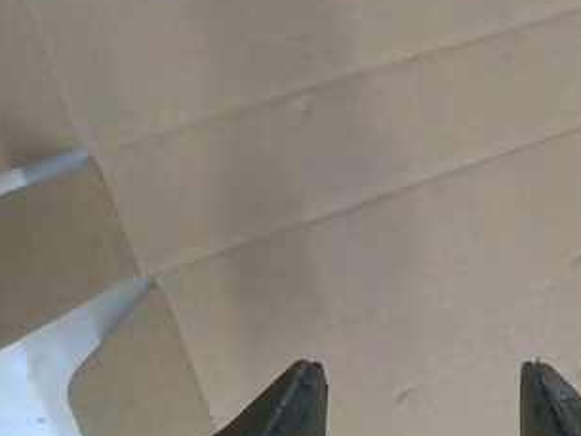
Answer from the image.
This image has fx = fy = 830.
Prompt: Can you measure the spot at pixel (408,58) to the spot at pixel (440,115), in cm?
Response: 1.6 centimetres

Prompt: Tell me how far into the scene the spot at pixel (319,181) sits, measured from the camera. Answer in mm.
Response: 191 millimetres

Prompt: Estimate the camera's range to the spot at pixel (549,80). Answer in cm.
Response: 20.1 centimetres

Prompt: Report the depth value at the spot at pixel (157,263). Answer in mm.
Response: 186 millimetres

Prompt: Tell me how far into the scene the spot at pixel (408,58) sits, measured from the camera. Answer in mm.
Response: 191 millimetres

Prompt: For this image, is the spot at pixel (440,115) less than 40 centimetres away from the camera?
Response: yep

